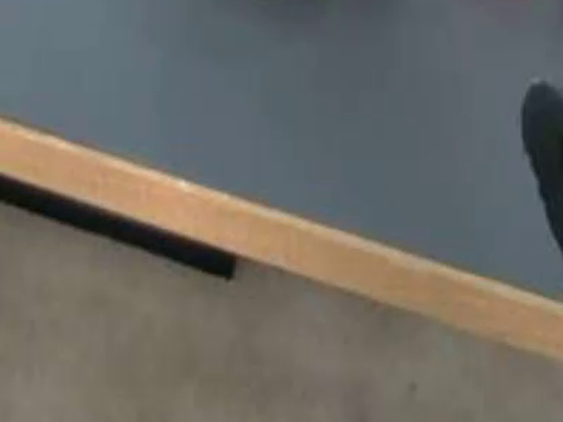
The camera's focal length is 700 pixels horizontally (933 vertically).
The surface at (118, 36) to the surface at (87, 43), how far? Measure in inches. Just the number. 0.7
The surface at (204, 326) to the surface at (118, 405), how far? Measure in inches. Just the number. 7.8
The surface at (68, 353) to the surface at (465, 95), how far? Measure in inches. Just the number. 35.8
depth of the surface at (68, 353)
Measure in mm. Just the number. 1145
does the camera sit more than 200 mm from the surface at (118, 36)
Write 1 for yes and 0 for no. 1
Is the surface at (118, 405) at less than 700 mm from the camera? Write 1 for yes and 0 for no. 0
